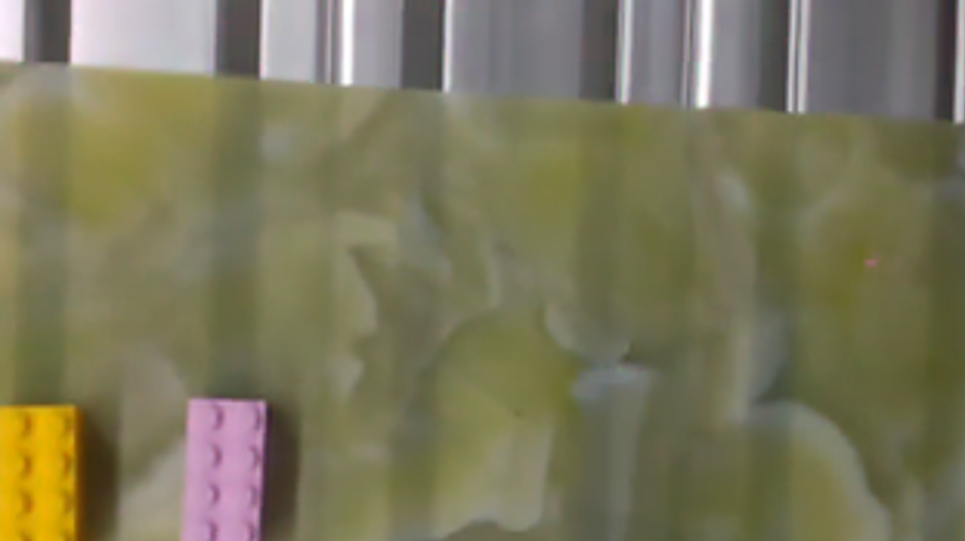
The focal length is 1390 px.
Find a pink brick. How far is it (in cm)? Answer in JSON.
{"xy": [227, 421], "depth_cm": 28.7}
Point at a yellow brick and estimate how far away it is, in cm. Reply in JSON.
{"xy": [35, 533], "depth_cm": 28.3}
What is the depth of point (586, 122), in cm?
30.5
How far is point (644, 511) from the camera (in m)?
0.306
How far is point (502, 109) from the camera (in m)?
0.303
